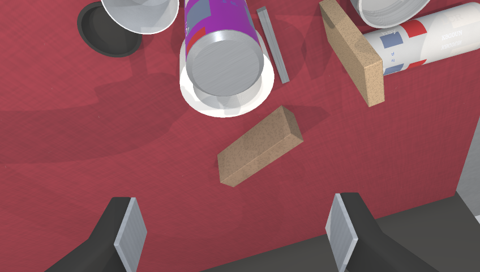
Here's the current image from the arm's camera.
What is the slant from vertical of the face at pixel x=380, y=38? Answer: 13 degrees
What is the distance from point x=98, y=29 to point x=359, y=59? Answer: 25.4 cm
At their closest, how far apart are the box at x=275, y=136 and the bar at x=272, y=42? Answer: 4.6 cm
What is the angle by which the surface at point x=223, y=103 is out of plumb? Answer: 0 degrees
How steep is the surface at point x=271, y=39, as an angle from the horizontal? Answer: 0 degrees
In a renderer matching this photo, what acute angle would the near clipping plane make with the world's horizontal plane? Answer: 51 degrees
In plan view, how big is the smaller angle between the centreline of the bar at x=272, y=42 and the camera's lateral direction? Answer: 69 degrees
